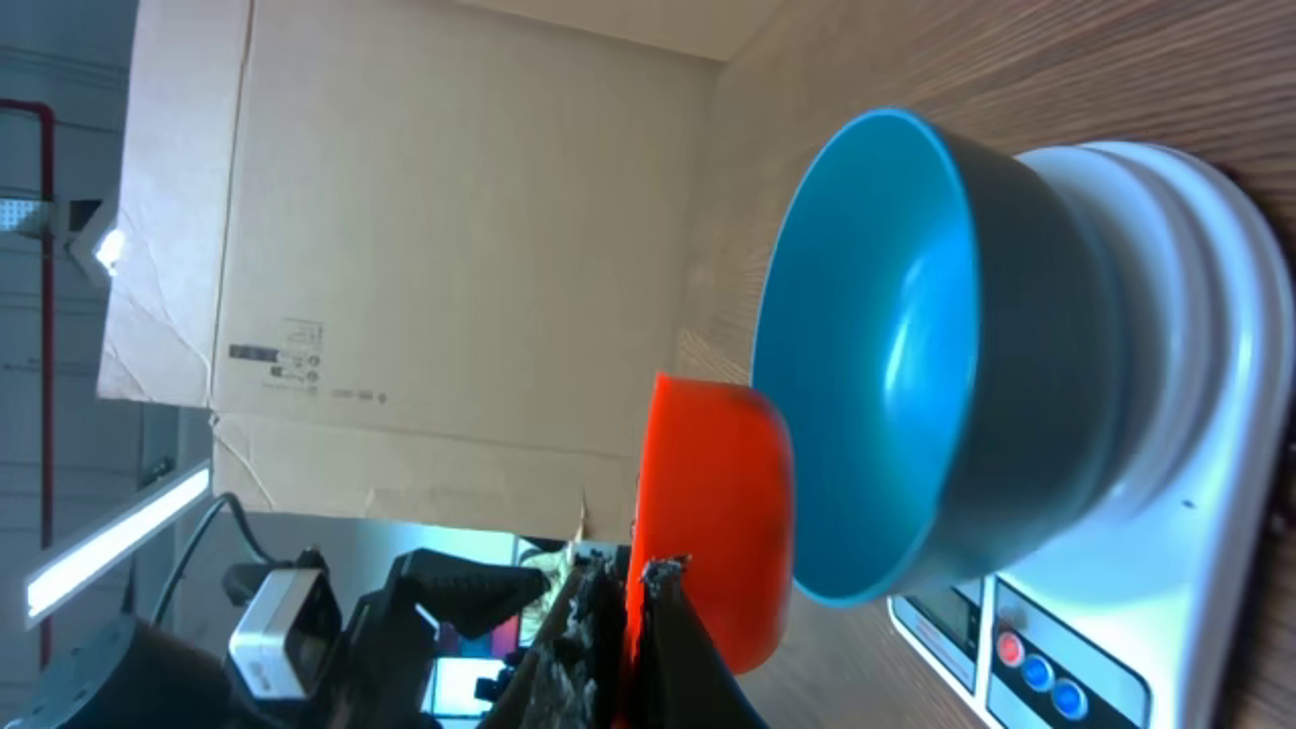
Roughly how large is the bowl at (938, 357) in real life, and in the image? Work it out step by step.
Actual size ≈ 14.6 cm
Opposite edges: (887, 110), (984, 574)
Size in pixels = √((984 − 887)² + (574 − 110)²) = 474 px
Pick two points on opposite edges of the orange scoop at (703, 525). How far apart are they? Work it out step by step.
Actual size ≈ 2.8 cm
Opposite edges: (636, 519), (792, 534)
Size in pixels = √((792 − 636)² + (534 − 519)²) = 157 px
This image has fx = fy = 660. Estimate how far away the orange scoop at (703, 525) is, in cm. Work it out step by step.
Distance from the camera = focal length × actual size / size in pixels = 660 × 2.8 / 157 = 11.8 cm
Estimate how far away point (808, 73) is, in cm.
58.2
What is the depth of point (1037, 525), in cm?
19.2
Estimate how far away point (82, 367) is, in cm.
295.4
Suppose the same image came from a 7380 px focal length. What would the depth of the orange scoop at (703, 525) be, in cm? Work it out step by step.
Distance from the camera = focal length × actual size / size in pixels = 7380 × 2.8 / 157 = 131.6 cm
